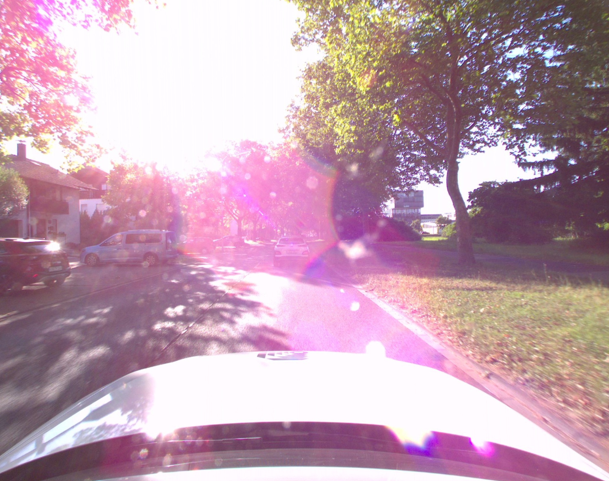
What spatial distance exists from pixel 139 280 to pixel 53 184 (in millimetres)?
17795

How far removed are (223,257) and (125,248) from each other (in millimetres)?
7627

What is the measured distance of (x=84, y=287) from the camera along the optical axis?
350 inches

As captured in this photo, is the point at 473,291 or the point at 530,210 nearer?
the point at 473,291

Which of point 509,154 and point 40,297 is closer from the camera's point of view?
point 40,297

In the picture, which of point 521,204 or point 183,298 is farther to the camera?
point 521,204

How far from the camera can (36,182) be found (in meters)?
19.9

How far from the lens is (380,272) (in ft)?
37.4

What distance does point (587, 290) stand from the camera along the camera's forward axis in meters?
7.19

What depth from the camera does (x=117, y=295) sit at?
778 cm

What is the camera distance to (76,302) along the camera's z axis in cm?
698

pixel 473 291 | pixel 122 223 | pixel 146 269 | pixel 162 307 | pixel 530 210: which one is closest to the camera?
pixel 162 307

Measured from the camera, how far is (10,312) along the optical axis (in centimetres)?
586

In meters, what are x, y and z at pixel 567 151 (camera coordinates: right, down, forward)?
(16.43, -5.54, 20.99)

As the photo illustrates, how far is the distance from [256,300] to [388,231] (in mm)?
57577

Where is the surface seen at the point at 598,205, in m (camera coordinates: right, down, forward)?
(16.38, -1.98, 18.98)

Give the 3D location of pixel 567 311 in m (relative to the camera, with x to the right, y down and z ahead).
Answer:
(4.31, 1.15, 5.57)

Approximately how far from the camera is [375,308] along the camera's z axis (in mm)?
6647

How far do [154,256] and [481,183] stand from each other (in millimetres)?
35862

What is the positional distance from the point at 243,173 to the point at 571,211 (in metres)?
30.8

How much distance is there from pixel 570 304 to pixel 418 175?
19.8 meters

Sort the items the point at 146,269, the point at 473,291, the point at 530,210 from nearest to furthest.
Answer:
the point at 473,291
the point at 146,269
the point at 530,210

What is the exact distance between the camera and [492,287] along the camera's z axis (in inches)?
314
